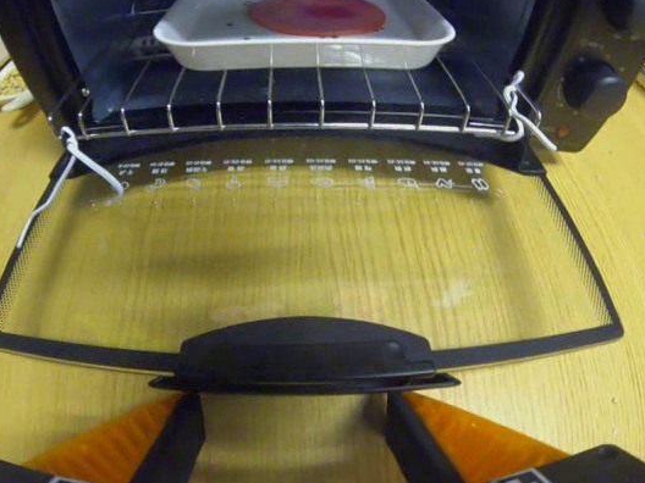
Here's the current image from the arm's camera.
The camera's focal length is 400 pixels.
Measured from the camera, pixel <16, 392> is 14.4 cm away.
Looking at pixel <65, 288> and pixel <116, 409>, the one further back is pixel <65, 288>.
The picture puts pixel <141, 323> at a depth of 17.2 cm.
Between pixel <354, 407> and pixel <111, 85>, the one that lies farther from the camera is pixel <111, 85>.
The camera is separated from pixel <145, 260> by 19.2 cm.
Pixel <111, 85> lies at a distance from pixel <354, 407> of about 23.8 cm.
